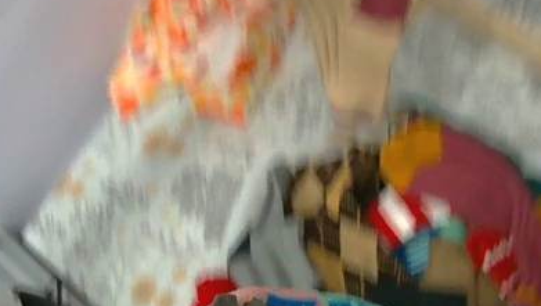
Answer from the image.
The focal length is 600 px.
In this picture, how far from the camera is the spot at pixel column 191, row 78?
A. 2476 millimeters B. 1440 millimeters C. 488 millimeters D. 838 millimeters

D.

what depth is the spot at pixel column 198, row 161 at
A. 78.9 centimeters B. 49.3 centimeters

A.

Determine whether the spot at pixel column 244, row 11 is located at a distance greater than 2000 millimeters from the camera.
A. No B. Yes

A.

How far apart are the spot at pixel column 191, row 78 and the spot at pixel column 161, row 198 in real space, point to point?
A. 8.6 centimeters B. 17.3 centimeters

B.

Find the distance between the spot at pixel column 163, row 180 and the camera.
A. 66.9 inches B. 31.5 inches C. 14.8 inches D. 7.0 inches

B.

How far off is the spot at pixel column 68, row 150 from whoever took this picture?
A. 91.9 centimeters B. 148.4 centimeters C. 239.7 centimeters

A.

